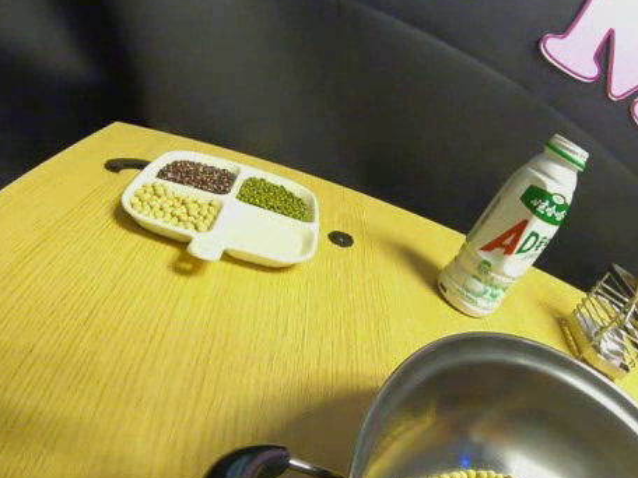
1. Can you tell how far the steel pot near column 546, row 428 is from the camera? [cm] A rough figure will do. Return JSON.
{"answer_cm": 23}
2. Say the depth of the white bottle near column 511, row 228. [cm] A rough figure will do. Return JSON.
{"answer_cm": 36}
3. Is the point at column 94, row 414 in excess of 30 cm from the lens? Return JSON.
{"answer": false}
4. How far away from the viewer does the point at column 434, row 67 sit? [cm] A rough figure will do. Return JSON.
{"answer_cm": 54}
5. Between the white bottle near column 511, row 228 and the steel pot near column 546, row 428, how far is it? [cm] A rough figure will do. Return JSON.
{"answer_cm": 19}
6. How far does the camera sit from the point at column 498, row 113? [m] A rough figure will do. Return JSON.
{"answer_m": 0.57}
